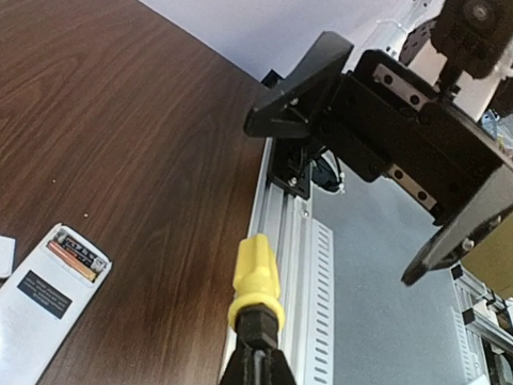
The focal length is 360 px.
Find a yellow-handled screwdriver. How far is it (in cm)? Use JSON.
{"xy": [255, 285], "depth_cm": 12.5}
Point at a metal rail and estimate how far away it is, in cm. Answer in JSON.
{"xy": [287, 233], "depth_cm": 42.9}
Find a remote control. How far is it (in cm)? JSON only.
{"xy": [26, 317], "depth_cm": 18.8}
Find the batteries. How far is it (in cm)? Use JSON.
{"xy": [79, 257], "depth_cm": 24.2}
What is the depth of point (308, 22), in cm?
61.9
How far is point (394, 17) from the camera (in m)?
0.426
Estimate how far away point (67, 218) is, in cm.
26.9
